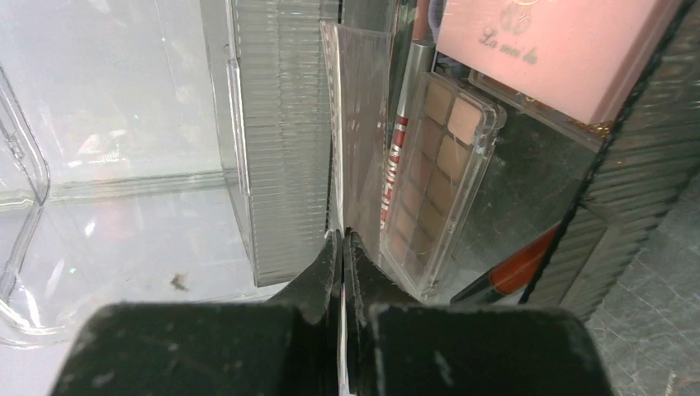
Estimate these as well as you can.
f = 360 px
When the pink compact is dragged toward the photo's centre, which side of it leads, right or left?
left

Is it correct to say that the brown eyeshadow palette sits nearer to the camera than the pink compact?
no

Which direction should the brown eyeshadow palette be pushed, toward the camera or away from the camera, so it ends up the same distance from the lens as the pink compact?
toward the camera

